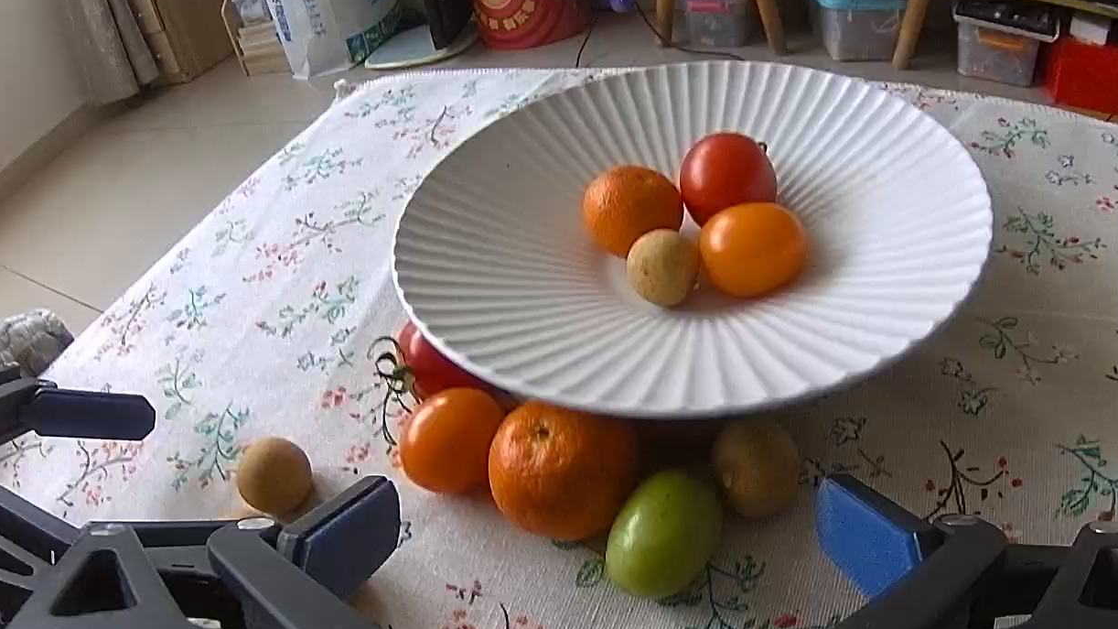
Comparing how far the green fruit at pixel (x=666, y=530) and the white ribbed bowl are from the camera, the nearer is the green fruit.
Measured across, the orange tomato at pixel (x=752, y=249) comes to 36 mm.
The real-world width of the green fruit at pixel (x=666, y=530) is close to 25 mm.
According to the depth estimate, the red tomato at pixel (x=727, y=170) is 240 mm from the camera.
